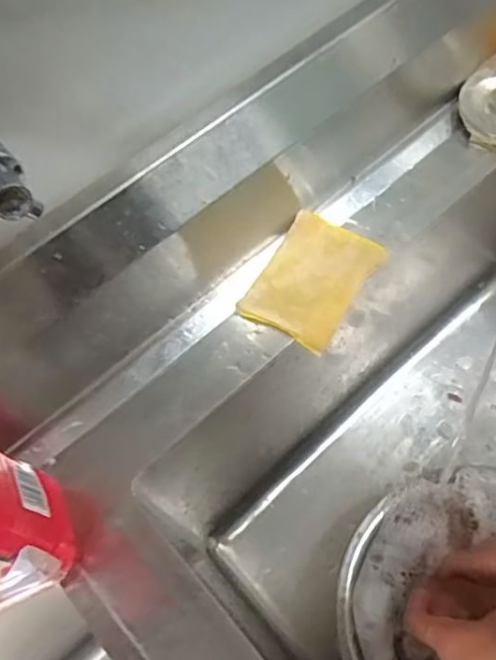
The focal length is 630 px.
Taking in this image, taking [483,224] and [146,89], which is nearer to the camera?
[146,89]

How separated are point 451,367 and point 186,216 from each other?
0.41 m

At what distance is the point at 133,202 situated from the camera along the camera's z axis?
43.1 centimetres

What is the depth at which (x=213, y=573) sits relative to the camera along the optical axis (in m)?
0.63

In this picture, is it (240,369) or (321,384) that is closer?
(240,369)

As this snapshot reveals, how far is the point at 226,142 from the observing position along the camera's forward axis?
0.45 metres

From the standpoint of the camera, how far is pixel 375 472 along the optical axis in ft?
2.26

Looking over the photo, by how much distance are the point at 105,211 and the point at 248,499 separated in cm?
38.4

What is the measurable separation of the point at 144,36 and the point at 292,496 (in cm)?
47.2

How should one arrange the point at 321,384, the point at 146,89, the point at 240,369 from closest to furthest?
the point at 146,89 → the point at 240,369 → the point at 321,384

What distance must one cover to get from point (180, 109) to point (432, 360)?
437 millimetres

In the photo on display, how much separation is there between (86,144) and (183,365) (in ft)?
0.60

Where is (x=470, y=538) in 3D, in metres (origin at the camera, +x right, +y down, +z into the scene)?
(0.211, 0.197, 0.564)

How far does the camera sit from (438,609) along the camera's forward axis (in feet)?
1.56

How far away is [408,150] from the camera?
0.56 meters

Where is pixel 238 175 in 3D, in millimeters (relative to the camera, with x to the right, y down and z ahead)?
(-5, -112, 459)

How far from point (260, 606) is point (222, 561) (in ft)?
0.19

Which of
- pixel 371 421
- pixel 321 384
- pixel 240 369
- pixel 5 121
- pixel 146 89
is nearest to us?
pixel 5 121

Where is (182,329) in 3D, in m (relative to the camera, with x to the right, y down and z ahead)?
(-0.050, 0.000, 0.512)

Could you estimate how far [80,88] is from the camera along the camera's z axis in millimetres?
398

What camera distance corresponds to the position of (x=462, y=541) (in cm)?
56.5

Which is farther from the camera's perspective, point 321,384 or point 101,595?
point 321,384

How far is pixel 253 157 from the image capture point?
0.46 metres
